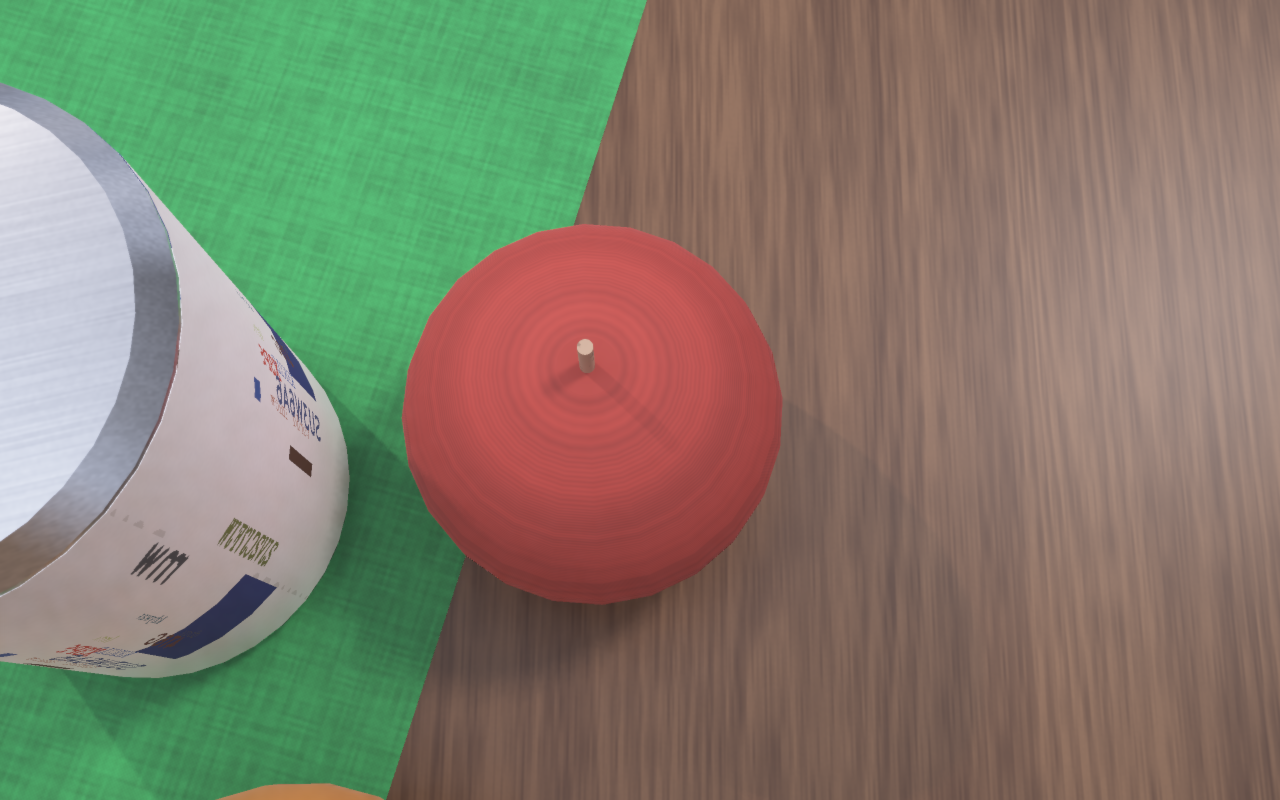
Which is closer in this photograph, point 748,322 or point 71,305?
point 71,305

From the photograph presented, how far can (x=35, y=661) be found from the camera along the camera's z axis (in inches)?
7.87

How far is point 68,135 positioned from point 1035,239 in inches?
7.70

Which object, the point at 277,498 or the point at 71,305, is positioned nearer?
the point at 71,305

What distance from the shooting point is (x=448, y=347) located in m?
0.22

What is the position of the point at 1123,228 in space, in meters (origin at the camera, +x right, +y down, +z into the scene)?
(0.105, -0.037, 0.282)

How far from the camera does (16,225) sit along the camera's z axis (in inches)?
6.41

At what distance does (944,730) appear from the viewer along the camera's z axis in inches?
10.03

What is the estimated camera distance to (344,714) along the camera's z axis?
25.5 centimetres

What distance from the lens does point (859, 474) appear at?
26.8cm

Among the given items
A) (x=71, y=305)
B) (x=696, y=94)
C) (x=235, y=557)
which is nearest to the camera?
(x=71, y=305)

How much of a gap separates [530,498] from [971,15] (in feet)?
0.54

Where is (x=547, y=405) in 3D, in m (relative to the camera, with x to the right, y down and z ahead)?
(-0.015, 0.001, 0.206)

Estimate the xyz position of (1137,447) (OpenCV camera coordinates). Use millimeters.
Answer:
(103, 10, 269)

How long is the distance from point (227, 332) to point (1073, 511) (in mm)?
171

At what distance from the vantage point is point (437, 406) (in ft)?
0.71

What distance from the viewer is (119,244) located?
0.532ft

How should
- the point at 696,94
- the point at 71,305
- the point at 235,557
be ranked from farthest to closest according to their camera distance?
1. the point at 696,94
2. the point at 235,557
3. the point at 71,305

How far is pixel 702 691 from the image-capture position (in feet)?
0.84

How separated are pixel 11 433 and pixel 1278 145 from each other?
26.0 cm

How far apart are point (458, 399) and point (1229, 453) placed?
163 millimetres

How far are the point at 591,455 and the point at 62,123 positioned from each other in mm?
89
